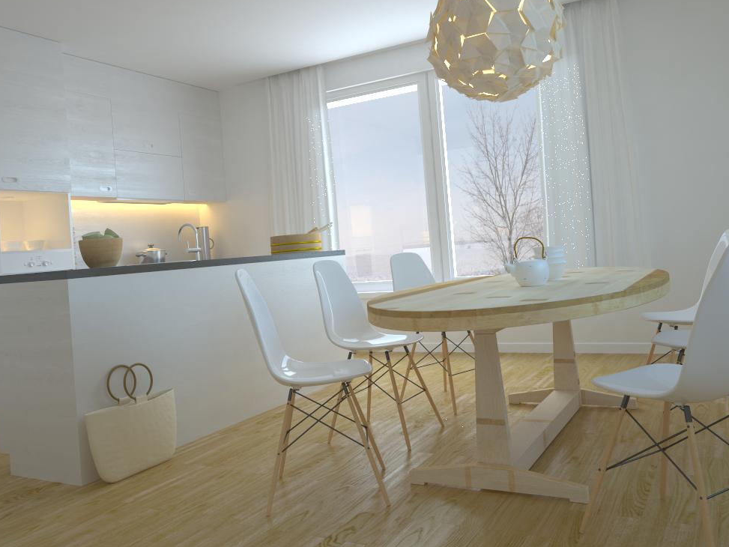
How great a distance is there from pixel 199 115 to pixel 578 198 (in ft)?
12.4

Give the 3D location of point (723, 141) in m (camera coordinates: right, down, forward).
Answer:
(2.53, -0.93, 4.64)

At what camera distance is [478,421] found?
2.56m

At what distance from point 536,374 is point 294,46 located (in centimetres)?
329

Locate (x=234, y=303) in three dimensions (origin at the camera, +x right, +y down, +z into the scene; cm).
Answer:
(-76, 17, 389)

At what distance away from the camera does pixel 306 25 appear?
16.5 feet

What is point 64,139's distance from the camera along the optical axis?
4992mm

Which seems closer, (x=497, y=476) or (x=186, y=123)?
(x=497, y=476)

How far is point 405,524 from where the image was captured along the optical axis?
2.30m

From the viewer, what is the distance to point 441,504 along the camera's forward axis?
96.0 inches

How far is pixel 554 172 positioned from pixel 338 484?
337cm

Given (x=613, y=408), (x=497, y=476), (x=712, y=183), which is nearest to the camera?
(x=497, y=476)

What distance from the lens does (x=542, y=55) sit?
9.45ft

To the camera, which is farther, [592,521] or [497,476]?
[497,476]

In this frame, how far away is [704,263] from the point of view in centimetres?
477

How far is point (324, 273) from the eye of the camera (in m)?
3.47

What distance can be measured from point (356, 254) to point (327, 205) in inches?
21.1

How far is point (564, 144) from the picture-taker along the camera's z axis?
509 centimetres

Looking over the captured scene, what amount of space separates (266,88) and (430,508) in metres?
4.98

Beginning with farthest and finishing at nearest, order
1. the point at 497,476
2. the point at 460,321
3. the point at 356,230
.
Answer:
the point at 356,230, the point at 497,476, the point at 460,321

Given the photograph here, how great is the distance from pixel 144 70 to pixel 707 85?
461cm

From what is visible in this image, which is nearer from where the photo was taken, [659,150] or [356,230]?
[659,150]

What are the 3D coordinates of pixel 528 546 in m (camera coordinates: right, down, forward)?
(0.50, 0.83, 2.06)
